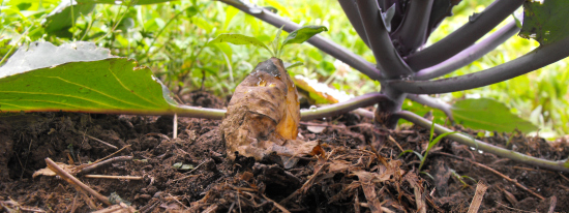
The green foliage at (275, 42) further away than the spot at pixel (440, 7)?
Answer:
nope
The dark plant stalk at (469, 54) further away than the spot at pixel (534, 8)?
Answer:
yep
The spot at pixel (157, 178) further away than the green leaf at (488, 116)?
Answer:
nope
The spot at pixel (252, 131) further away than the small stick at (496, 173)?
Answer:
nope
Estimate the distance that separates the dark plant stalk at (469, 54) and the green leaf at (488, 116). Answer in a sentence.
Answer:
In the real scene, the dark plant stalk at (469, 54) and the green leaf at (488, 116) are separated by 0.067 meters, point to point.
